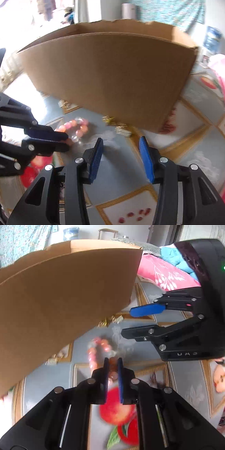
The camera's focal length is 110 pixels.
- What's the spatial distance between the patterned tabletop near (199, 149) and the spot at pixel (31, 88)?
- The distance of the patterned tabletop near (199, 149) from the spot at pixel (31, 88) is about 40.1 cm.
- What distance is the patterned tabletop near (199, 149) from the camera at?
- Judging by eye, the patterned tabletop near (199, 149) is 10.8 cm from the camera.
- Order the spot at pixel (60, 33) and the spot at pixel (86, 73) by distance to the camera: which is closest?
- Between the spot at pixel (60, 33) and the spot at pixel (86, 73), the lens is nearest to the spot at pixel (86, 73).
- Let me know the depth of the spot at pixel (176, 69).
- The photo places the spot at pixel (176, 69) at a depth of 6.1 cm.
